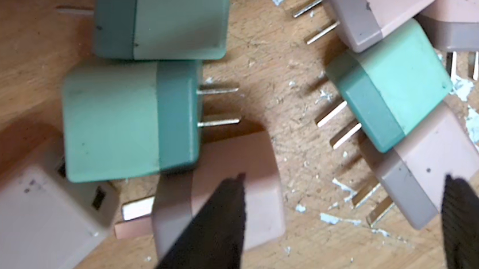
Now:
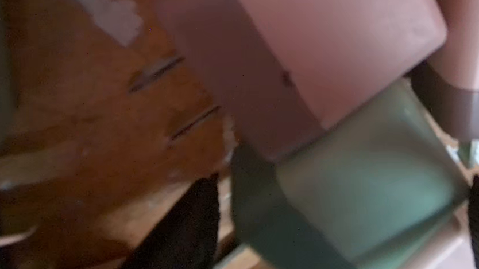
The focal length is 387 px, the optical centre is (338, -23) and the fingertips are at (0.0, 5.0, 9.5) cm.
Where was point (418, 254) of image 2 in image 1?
[428, 118]
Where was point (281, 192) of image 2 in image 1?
[361, 68]
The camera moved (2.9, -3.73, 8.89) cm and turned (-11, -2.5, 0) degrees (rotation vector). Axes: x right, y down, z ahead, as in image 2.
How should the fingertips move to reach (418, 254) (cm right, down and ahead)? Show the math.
Match in image 1: (428, 118)
Lens distortion: small
With the camera's turn undone = (428, 118) rotated by (11, 2.5, 0) degrees = (441, 39)
Disparity in y = 39 - 254 = -215 px
Pixels from centre = 39 - (-23) = 62 px
Depth = (focal length * move down - pixels from centre * move ahead) / disparity = (387 * (-3.73) - 62 * 8.89) / (-215) = (-1443.51 - 551.18) / (-215) = -1994.69 / (-215) = 9.3 cm
Right of the camera: about 1.9 cm
Down from the camera: about 6.2 cm
From the fingertips = (right, down, depth) - fingertips = (1.9, 6.2, 9.3) - (0.0, 5.0, 9.5) = (1.9, 1.2, -0.2) cm
Between the fingers? yes
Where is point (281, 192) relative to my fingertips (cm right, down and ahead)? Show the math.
Match in image 1: (361, 68)
Lens distortion: small
With the camera's turn undone = (361, 68) rotated by (11, 2.5, 0) degrees = (377, -8)
Disparity in y = -8 - 192 = -200 px
Pixels from centre = -8 - (-23) = 15 px
Depth = (focal length * move down - pixels from centre * move ahead) / disparity = (387 * (-3.73) - 15 * 8.89) / (-200) = (-1443.51 - 133.35) / (-200) = -1576.86 / (-200) = 7.9 cm
Right of the camera: about -1.2 cm
Down from the camera: about 4.1 cm
From the fingertips = (right, down, depth) - fingertips = (-1.2, 4.1, 7.9) - (0.0, 5.0, 9.5) = (-1.2, -0.9, -1.6) cm
Between the fingers? maybe
